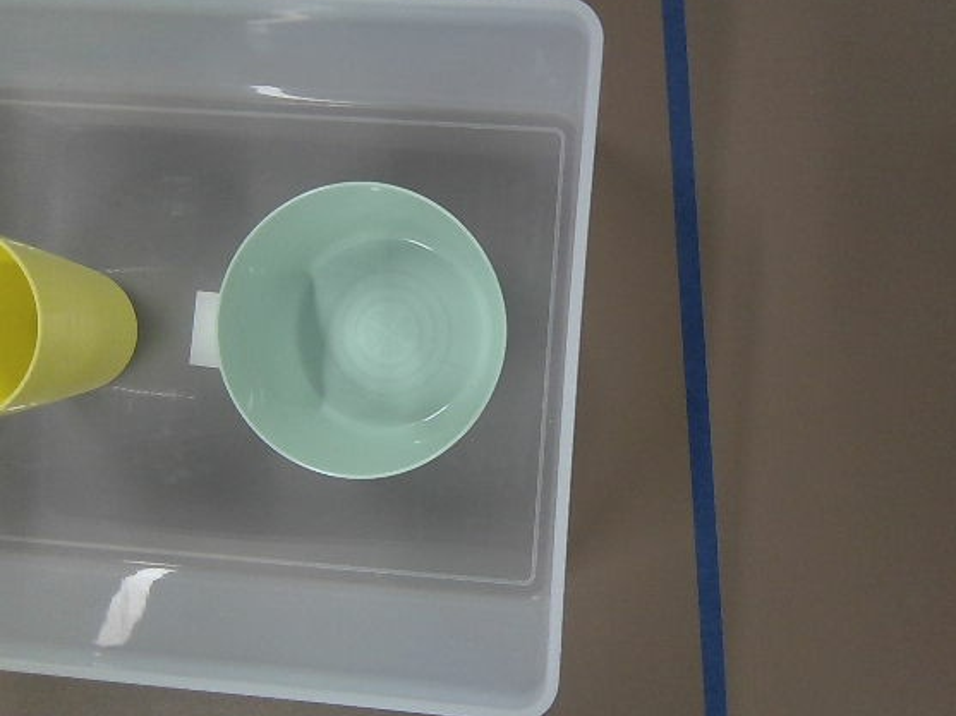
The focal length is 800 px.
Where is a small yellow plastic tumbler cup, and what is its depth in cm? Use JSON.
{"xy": [52, 342], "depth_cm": 30.9}
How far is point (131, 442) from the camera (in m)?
0.38
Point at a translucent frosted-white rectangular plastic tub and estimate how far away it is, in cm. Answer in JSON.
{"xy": [536, 378], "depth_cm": 36.5}
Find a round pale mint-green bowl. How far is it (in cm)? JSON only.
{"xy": [364, 332], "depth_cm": 36.8}
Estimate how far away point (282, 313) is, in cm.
36.3
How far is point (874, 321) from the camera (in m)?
0.35
